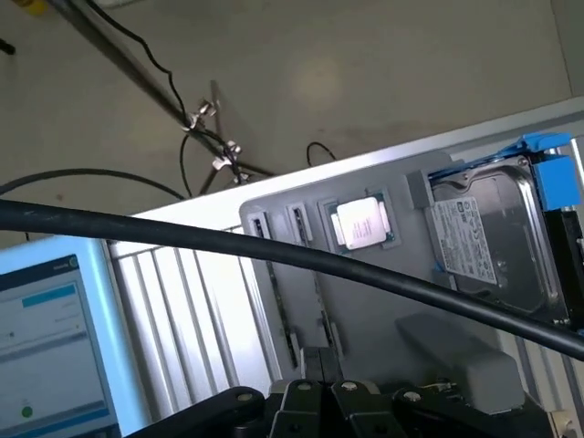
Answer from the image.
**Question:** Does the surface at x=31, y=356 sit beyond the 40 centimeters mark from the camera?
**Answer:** No.

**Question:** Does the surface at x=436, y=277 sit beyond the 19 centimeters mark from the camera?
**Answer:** Yes.

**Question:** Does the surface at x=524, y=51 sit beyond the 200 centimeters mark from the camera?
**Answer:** No.

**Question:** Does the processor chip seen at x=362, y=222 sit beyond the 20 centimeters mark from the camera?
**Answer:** Yes.

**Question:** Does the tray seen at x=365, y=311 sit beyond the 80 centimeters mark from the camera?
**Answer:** No.

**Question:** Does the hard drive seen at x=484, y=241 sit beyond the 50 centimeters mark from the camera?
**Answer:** No.

